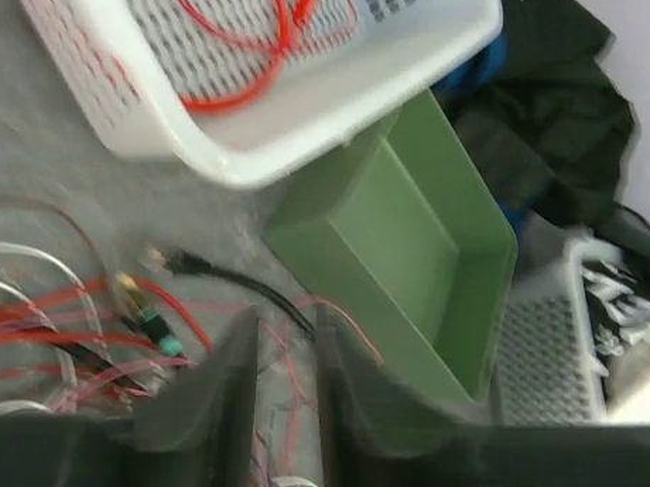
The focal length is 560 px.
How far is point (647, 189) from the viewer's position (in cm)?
67.3

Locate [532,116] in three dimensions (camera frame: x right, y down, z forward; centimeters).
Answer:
(21.1, -13.0, 57.9)

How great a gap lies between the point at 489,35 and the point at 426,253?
187 millimetres

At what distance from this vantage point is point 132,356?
0.26m

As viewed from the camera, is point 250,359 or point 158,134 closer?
point 250,359

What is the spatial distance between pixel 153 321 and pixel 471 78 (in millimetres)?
377

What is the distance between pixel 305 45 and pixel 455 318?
255mm

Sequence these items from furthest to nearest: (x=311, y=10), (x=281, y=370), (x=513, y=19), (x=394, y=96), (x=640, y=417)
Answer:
(x=513, y=19), (x=640, y=417), (x=311, y=10), (x=281, y=370), (x=394, y=96)

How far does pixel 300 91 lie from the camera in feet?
1.18

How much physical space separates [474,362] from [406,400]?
368 mm

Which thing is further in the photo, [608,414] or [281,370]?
[608,414]

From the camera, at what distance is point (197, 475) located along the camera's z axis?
4.4 cm

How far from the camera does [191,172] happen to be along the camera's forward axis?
320 mm

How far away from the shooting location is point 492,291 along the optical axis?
0.48 m

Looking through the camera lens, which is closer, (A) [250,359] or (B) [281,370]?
(A) [250,359]

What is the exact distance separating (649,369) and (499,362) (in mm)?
125

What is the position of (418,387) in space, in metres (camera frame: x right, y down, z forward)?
(0.068, 0.106, 0.408)

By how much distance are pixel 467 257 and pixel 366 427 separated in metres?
0.48

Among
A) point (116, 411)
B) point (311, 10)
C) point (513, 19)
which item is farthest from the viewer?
point (513, 19)

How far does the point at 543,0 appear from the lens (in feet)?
1.92

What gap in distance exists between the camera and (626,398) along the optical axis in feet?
1.61

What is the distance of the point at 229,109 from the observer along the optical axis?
0.34 meters

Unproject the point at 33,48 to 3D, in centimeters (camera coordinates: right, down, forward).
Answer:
(-14.2, -9.5, 26.0)
